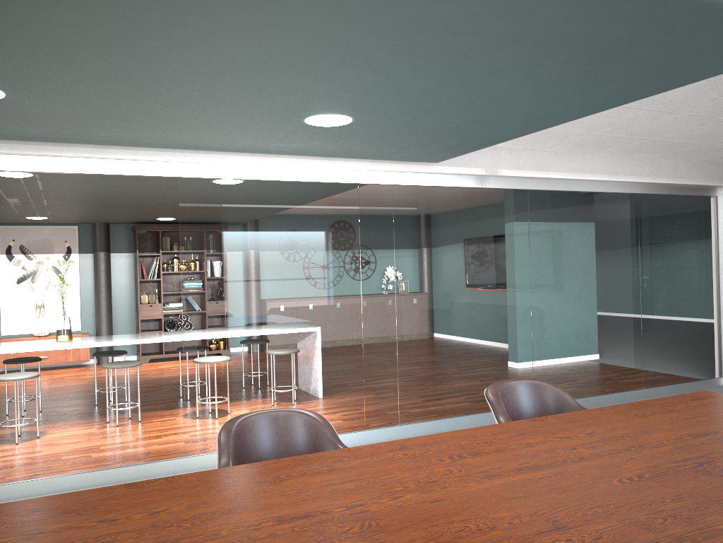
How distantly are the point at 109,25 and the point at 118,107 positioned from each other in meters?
1.00

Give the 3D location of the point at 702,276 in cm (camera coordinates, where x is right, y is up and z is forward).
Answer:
(331, -5, 608)

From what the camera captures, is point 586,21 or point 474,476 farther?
point 586,21

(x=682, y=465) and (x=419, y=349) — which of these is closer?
(x=682, y=465)

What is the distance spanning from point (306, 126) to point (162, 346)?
656cm

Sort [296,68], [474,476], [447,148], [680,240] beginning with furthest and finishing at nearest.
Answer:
[680,240] > [447,148] > [296,68] > [474,476]

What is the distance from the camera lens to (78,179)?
4.98m

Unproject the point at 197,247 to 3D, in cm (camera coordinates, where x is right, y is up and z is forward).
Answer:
(-106, 16, 405)

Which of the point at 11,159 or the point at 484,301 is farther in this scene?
the point at 484,301

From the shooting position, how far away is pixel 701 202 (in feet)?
20.0

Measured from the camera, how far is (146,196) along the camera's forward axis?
6.12m

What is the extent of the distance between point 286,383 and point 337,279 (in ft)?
2.65

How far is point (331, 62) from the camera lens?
2346mm

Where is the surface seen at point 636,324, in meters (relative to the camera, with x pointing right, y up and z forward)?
(2.50, -0.49, 5.70)

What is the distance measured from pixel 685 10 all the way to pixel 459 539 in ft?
5.65

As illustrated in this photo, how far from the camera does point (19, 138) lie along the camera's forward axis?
3469 millimetres

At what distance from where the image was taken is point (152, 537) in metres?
1.31

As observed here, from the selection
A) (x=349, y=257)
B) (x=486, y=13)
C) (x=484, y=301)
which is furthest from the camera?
(x=484, y=301)

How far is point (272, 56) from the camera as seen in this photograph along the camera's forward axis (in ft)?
7.43

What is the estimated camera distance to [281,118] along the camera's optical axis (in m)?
3.18

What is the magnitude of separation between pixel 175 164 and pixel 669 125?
3357 mm

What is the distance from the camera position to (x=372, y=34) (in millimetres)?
2075

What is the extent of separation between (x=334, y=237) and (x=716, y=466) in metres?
3.11
